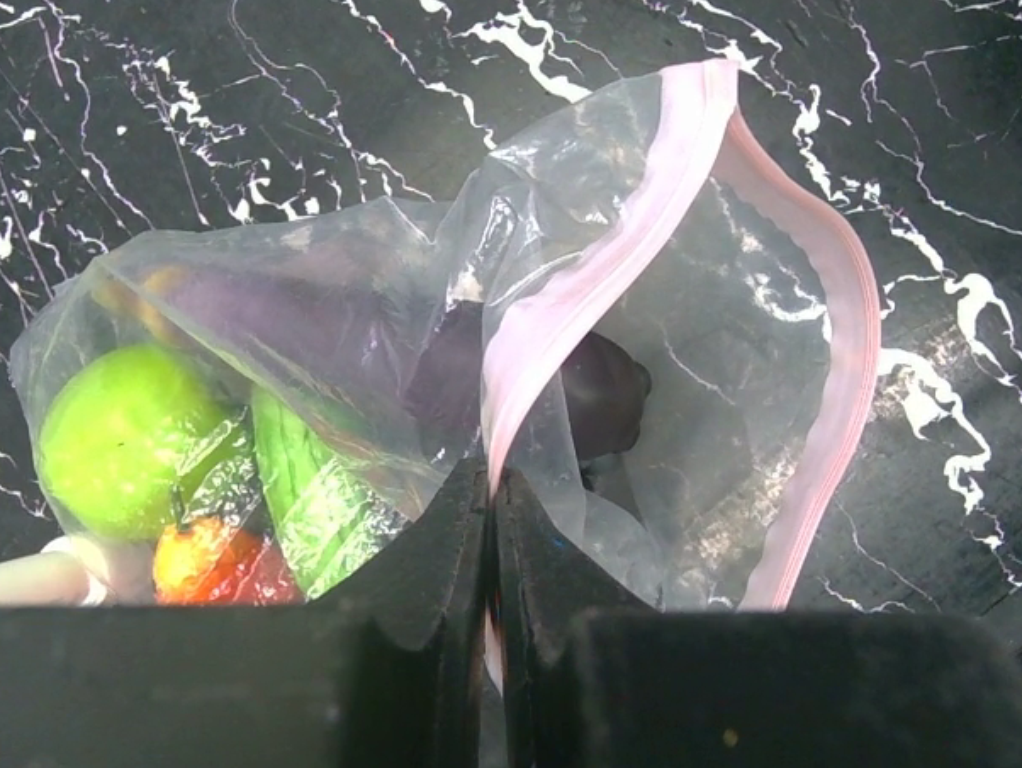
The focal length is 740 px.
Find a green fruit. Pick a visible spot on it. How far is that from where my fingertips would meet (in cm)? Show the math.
Where the fingertips would meet: pixel (489, 482), depth ≈ 14.9 cm
Green fruit: pixel (136, 434), depth ≈ 28.7 cm
Ahead = object depth - fingertip depth = 28.7 - 14.9 = 13.8 cm
Right of the fingertips ≈ -14.1 cm
Down from the fingertips ≈ -0.2 cm
Total distance = √(ahead² + right² + down²) = √(13.8² + (-14.1)² + (-0.2)²) = 19.7 cm
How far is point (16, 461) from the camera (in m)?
0.35
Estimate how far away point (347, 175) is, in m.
0.33
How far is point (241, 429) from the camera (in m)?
0.30
